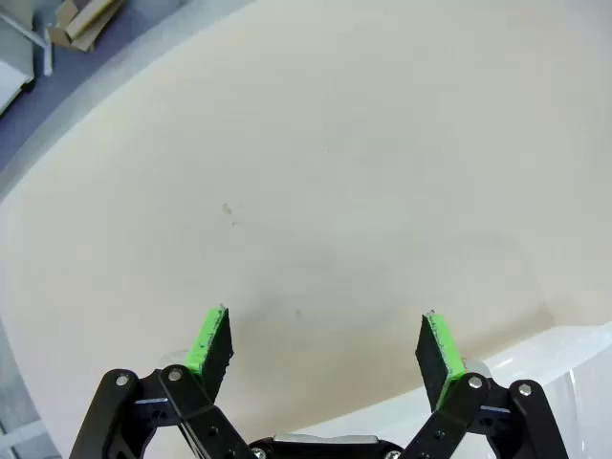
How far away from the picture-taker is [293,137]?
9.95 inches

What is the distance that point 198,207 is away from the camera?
25.9 centimetres

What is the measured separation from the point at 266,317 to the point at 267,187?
9.4 cm

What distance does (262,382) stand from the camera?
0.786 feet

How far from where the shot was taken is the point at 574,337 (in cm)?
20.7

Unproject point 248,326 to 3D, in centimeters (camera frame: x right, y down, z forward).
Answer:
(-4.2, 6.7, 24.5)

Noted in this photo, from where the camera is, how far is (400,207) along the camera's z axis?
0.237m

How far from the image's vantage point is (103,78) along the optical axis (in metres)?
1.337

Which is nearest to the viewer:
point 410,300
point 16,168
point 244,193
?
point 410,300

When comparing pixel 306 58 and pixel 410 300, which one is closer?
pixel 410 300

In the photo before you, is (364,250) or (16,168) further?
(16,168)

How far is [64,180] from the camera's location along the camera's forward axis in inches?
11.18

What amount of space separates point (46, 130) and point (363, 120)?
1.786 m

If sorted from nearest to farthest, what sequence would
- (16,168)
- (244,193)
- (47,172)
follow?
(244,193) < (47,172) < (16,168)

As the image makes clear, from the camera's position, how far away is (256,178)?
254 millimetres

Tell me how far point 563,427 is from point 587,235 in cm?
16.3

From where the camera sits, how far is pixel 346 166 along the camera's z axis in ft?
0.804

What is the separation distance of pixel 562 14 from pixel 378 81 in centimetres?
23.1

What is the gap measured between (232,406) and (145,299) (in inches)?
4.33

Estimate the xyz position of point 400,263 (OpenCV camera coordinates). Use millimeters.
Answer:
(65, 20, 234)

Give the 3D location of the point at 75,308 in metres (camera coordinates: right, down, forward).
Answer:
(-0.216, 0.069, 0.269)

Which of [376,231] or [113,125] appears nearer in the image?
[376,231]

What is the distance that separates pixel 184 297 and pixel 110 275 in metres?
0.077
